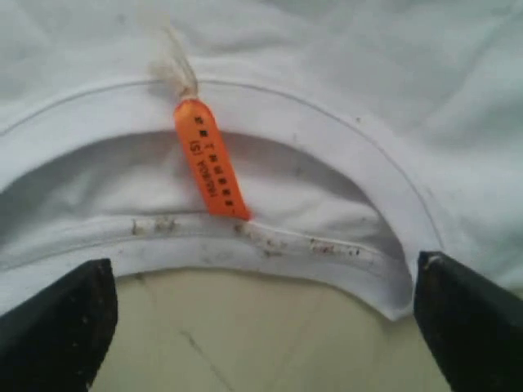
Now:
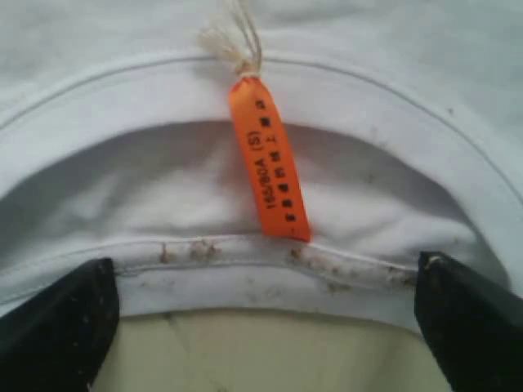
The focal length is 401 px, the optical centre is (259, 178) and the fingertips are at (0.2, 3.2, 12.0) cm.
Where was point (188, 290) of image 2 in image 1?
[155, 255]
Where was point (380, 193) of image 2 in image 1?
[305, 183]
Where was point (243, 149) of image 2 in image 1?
[187, 154]
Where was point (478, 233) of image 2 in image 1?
[380, 214]
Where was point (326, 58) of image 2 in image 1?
[256, 80]
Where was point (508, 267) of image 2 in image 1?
[402, 239]
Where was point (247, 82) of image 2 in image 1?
[187, 104]
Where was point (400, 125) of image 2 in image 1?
[317, 131]
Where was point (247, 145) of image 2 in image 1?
[189, 151]
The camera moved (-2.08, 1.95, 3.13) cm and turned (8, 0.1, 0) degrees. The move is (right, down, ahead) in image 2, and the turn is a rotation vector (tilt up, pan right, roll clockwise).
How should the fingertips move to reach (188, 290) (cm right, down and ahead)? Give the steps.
Same point in image 1: (155, 255)
Lens distortion: small
Corrected for the turn = (155, 255) rotated by (-8, -0.1, 0) degrees = (150, 315)
Parallax in x = 150 - 188 = -38 px
Pixels from centre = 150 - 259 = -109 px
Depth = (focal length * move right - pixels from centre * move ahead) / parallax = (401 * (-2.08) - (-109) * 3.13) / (-38) = (-834.08 - (-341.17)) / (-38) = -492.91 / (-38) = 13.0 cm
Right of the camera = (x - centre x) * depth / focal length = (188 - 259) * 13.0 / 401 = -2.3 cm
Down from the camera = (y - centre y) * depth / focal length = (290 - 178) * 13.0 / 401 = 3.6 cm
Offset = (right, down, depth) - fingertips = (-2.3, 3.6, 13.0) - (0.2, 3.2, 12.0) = (-2.5, 0.4, 1.0) cm
Would closing now pinch that exact spot? maybe
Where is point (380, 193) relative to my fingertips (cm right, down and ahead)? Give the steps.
Same point in image 1: (305, 183)
Lens distortion: small
Corrected for the turn = (305, 183) rotated by (-8, -0.1, 0) degrees = (305, 239)
Parallax in x = 305 - 380 = -75 px
Pixels from centre = 305 - 259 = 46 px
Depth = (focal length * move right - pixels from centre * move ahead) / parallax = (401 * (-2.08) - 46 * 3.13) / (-75) = (-834.08 - 143.98) / (-75) = -978.06 / (-75) = 13.0 cm
Right of the camera = (x - centre x) * depth / focal length = (380 - 259) * 13.0 / 401 = 3.9 cm
Down from the camera = (y - centre y) * depth / focal length = (193 - 178) * 13.0 / 401 = 0.5 cm
Offset = (right, down, depth) - fingertips = (3.9, 0.5, 13.0) - (0.2, 3.2, 12.0) = (3.7, -2.7, 1.0) cm
Would closing now pinch that exact spot? no
